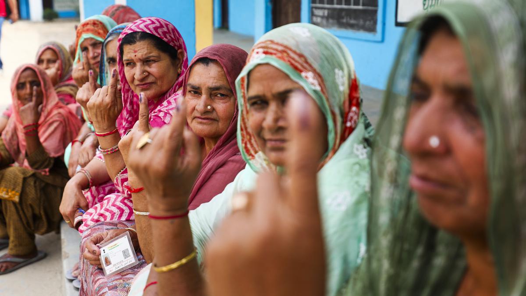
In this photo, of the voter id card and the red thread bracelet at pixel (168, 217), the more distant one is the voter id card.
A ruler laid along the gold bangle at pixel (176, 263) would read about 0.07 m.
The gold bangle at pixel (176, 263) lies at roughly 1.21 m from the camera.
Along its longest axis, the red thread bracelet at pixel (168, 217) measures 0.06 m.
